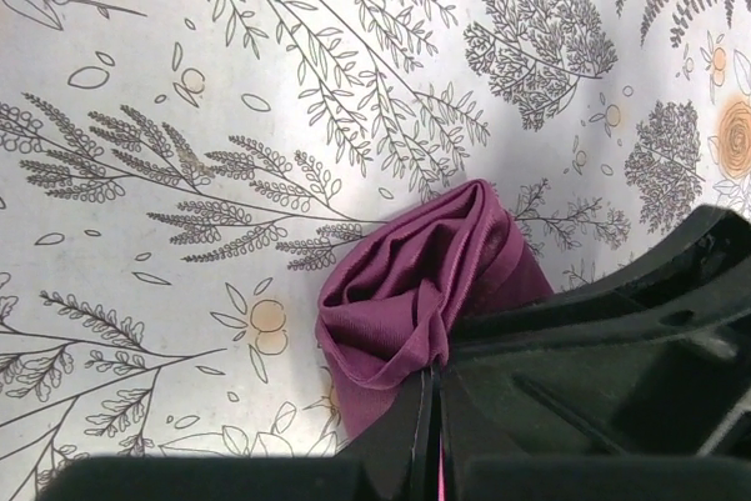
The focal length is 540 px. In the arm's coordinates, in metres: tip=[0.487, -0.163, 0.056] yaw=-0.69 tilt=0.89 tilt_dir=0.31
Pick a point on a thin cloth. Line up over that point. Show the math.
Thin cloth: at (444, 267)
Spot straight below the gripper: (371, 344)
Offset right in the picture: about 0.014 m
Offset up in the picture: about 0.027 m
Picture right, in the arm's axes = (cos(yaw), sin(yaw)) = (cos(-0.69), sin(-0.69)) = (0.771, -0.637)
Picture up, in the arm's axes = (-sin(yaw), cos(yaw)) = (0.637, 0.771)
Move = offset right * picture right + offset up * picture up = 0.014 * (0.771, -0.637) + 0.027 * (0.637, 0.771) = (0.028, 0.012) m
Goal = tip + move = (0.487, -0.163) + (0.028, 0.012) = (0.515, -0.151) m
Distance to move = sqrt(0.028^2 + 0.012^2) = 0.030 m
Lined up already (within 0.02 m)? 0.030 >= 0.02, so no
